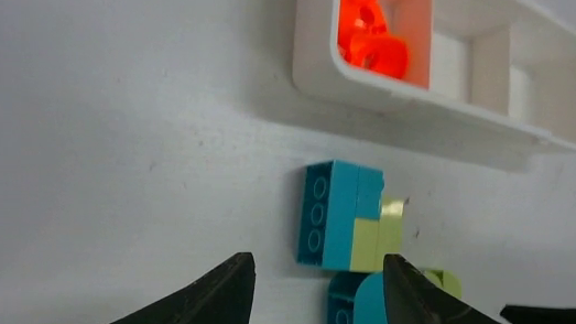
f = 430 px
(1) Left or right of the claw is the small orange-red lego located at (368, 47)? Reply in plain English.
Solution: Pretty sure it's right.
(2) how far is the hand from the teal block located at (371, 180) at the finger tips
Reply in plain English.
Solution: Distance is 123 mm.
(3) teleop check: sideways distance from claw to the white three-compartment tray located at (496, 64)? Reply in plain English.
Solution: Just about 129 mm to the right.
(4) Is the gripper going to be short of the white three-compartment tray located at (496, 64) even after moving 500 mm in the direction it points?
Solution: No
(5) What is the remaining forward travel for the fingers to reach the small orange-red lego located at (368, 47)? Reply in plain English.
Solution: Roughly 169 mm ahead of the tips.
